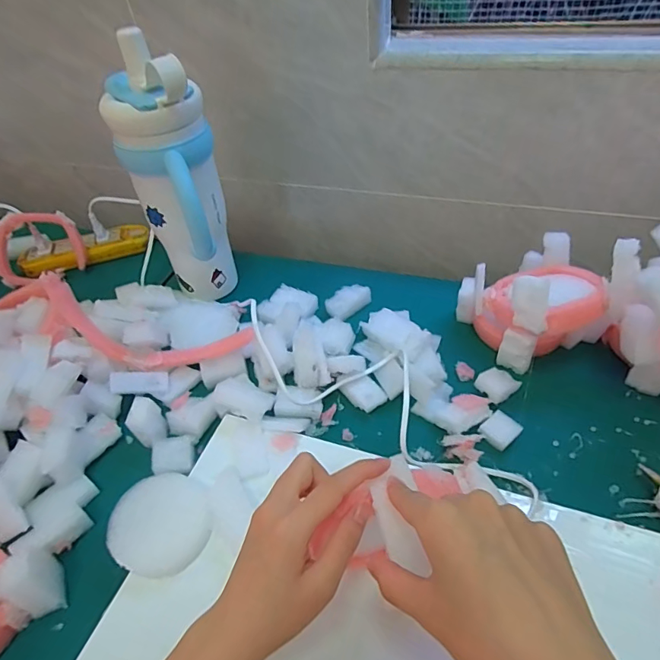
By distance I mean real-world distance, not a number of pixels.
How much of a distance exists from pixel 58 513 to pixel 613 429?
1.666ft

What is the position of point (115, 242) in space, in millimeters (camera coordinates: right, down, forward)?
(-317, -128, 687)

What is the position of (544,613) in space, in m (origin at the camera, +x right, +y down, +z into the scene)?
(0.080, 0.106, 0.174)

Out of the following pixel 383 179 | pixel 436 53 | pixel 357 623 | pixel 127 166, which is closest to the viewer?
pixel 357 623

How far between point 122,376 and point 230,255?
215 millimetres

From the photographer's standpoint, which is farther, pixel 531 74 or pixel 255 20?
pixel 255 20

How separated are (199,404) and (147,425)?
5.3 cm

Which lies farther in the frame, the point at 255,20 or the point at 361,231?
the point at 361,231

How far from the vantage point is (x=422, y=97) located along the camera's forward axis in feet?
1.925

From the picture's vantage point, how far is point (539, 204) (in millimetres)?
629

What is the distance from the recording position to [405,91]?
590 mm

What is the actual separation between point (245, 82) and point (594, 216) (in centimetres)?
50.7

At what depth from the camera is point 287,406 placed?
466 millimetres

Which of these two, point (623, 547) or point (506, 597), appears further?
point (623, 547)

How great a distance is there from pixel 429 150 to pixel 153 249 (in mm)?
396

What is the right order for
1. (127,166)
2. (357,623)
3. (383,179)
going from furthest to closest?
(383,179) → (127,166) → (357,623)

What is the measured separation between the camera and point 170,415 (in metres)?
0.465

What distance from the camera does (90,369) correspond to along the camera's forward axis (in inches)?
19.05

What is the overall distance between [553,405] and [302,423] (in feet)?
0.822

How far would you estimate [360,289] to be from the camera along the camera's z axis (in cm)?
57.7

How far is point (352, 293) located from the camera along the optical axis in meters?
0.569

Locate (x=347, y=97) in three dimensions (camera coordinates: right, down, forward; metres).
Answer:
(0.023, -0.310, 0.622)

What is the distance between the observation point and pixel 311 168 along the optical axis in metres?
0.718
